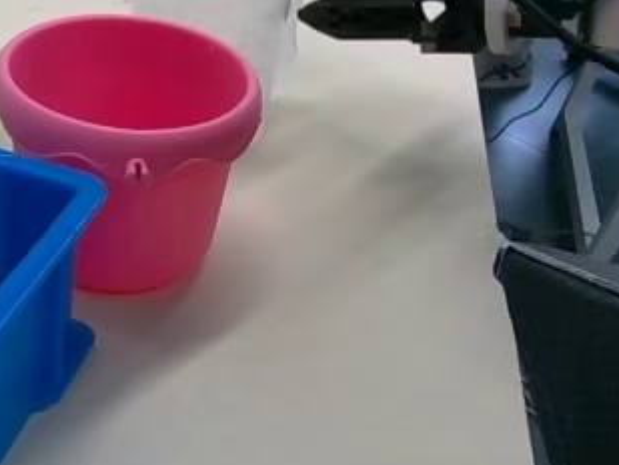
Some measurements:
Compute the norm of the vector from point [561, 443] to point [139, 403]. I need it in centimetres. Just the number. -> 24.6
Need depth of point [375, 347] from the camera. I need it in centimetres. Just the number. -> 36.5
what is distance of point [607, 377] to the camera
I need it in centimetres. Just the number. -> 8.0
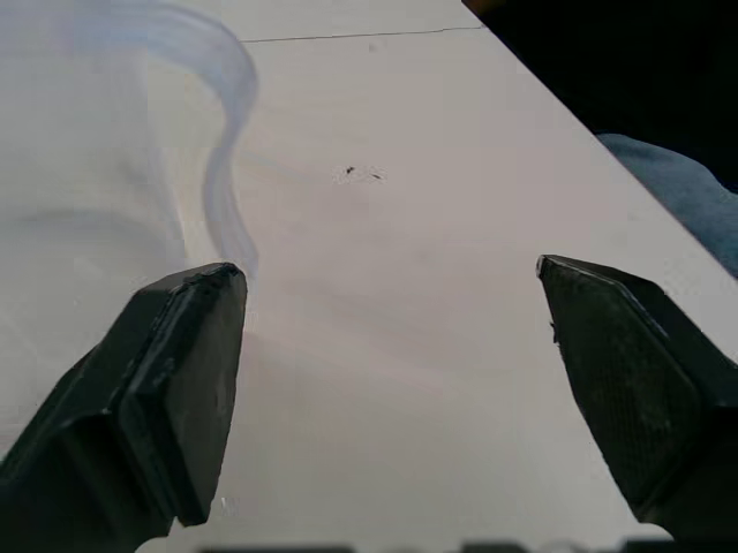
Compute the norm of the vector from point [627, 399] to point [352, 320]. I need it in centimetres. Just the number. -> 9.4
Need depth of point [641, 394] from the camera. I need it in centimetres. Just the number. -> 6.5
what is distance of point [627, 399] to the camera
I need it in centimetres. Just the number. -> 6.9
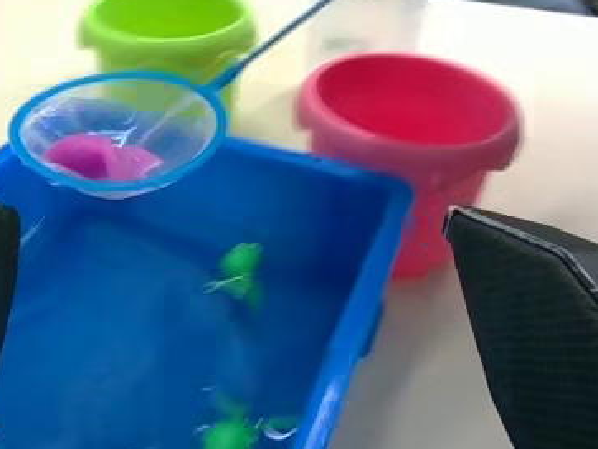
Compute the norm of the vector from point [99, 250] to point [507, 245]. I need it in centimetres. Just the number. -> 27.1
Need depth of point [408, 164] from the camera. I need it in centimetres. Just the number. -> 30.3
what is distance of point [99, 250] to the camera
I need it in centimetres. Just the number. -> 32.4
